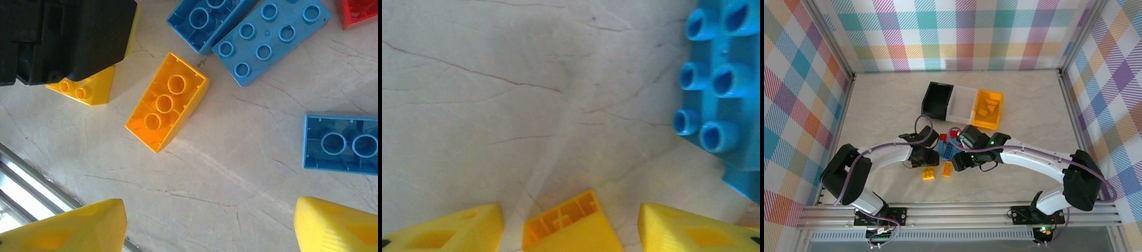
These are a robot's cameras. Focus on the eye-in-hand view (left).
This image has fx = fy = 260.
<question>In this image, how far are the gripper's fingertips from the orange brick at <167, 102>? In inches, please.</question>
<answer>3.8 inches</answer>
